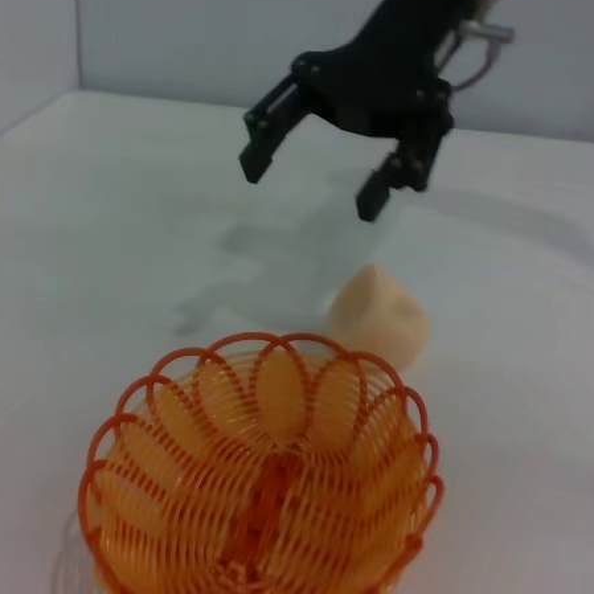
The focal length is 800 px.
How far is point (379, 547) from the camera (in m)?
0.300
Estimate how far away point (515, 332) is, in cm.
50.0
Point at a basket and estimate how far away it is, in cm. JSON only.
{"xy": [266, 488], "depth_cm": 33.8}
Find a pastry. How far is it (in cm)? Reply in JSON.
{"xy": [380, 314], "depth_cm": 42.8}
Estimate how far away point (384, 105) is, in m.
0.418
